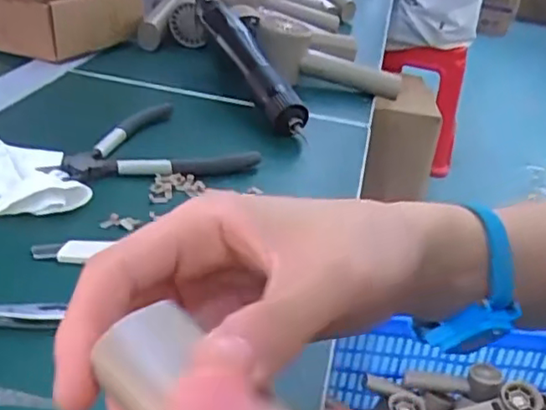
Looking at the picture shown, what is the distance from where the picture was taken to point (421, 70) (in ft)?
6.24

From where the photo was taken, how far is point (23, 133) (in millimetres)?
567

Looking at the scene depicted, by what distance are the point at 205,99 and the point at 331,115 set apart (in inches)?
4.69

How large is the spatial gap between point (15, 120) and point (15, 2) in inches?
5.31

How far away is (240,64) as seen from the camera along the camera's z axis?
0.55m

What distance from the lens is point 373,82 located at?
2.099 ft

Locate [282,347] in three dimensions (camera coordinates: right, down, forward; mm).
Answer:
(3, 39, 168)

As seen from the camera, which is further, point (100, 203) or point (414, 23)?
point (414, 23)

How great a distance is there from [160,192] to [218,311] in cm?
20.9

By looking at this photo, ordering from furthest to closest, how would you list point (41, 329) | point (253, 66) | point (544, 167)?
1. point (544, 167)
2. point (253, 66)
3. point (41, 329)

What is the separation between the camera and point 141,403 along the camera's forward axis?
0.532 ft

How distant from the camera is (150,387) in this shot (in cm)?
16.2

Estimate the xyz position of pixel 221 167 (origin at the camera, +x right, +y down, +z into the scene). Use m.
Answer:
(-0.038, -0.027, 0.455)

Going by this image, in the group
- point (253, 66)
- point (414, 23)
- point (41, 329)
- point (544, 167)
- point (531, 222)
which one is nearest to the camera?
point (41, 329)

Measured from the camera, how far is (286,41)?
1.995ft

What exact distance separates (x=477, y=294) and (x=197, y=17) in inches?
18.70

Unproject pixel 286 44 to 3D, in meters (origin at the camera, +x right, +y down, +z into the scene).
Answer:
(0.014, -0.158, 0.609)

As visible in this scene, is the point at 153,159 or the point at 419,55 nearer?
the point at 153,159

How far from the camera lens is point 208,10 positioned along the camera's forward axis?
60.6 centimetres

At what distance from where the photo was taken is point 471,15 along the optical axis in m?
1.97

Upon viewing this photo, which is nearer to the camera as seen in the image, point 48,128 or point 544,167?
point 48,128

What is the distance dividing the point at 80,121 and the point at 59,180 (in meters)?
0.18

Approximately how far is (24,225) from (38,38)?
0.30 m
